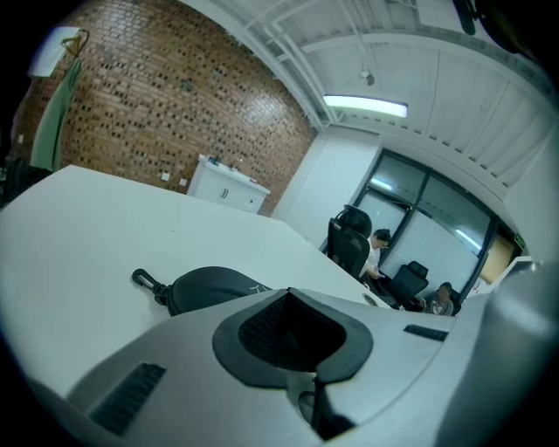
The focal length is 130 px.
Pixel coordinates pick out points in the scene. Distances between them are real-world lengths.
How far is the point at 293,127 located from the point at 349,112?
45.21 inches

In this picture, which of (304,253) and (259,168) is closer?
(304,253)

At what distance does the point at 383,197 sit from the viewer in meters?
1.969

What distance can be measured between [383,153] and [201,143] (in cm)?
297.2

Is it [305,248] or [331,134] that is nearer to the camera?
[305,248]

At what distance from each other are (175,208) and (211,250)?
152mm

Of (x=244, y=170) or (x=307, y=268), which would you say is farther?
(x=244, y=170)

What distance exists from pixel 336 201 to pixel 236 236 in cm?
211.7

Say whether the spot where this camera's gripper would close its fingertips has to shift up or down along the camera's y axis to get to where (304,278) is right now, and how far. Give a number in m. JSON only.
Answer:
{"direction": "down", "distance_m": 0.072}

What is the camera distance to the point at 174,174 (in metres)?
1.326

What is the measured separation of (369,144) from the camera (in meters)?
1.877

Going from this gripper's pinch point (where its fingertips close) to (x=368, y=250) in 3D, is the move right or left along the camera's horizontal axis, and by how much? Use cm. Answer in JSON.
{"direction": "right", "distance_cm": 43.8}

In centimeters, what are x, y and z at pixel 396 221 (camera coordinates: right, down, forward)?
(181.8, -2.3, 180.1)

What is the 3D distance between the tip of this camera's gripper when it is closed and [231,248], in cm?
17.8

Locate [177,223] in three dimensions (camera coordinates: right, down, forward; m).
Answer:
(-0.205, 0.002, 0.213)

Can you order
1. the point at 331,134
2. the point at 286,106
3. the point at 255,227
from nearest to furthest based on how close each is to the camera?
the point at 255,227 < the point at 286,106 < the point at 331,134

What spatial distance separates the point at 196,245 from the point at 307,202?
2375mm

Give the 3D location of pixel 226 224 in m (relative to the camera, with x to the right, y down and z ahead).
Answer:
(-0.149, 0.005, 0.323)

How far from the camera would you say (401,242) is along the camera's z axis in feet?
5.556

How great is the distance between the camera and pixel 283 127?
1971 mm

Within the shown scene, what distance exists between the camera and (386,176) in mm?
1961

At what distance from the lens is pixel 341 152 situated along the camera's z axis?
2167 millimetres

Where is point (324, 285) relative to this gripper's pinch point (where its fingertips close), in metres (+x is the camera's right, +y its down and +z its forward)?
(0.087, 0.098, 0.186)

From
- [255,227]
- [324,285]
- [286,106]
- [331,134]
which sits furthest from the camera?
[331,134]

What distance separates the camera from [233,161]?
178.9cm

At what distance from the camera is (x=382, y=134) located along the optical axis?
5.609ft

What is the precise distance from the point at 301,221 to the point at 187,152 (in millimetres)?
2093
